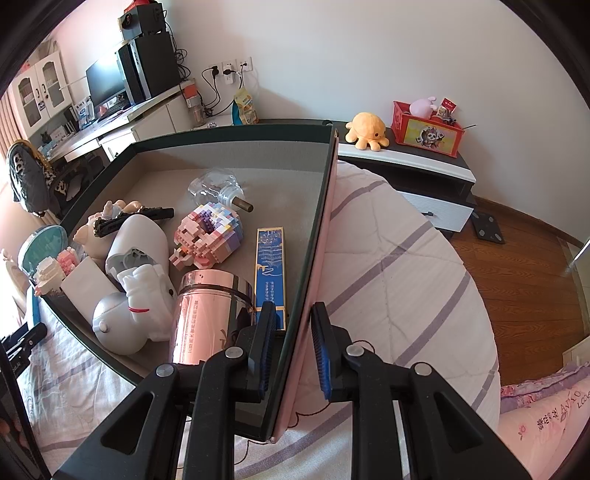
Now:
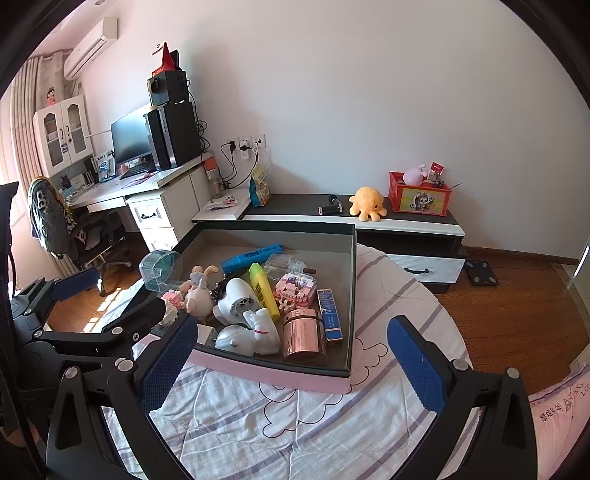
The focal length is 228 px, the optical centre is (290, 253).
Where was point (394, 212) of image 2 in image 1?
[397, 143]
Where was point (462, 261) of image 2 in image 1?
[469, 210]
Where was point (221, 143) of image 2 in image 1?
[202, 69]
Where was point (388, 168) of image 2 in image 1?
[392, 97]
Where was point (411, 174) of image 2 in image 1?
[419, 106]
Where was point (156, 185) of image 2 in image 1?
[126, 120]
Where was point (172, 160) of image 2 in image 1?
[146, 91]
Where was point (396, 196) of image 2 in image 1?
[401, 127]
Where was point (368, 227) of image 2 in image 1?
[365, 156]
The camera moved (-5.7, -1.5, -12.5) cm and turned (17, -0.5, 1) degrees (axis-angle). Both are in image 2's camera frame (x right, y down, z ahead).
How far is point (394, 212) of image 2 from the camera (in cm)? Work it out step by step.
Same point in image 1: (397, 143)
Lens distortion: too large to triangulate
Depth ≈ 111.0 cm
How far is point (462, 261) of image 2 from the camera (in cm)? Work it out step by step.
Same point in image 1: (469, 210)
Lens distortion: too large to triangulate
Depth ≈ 97.6 cm
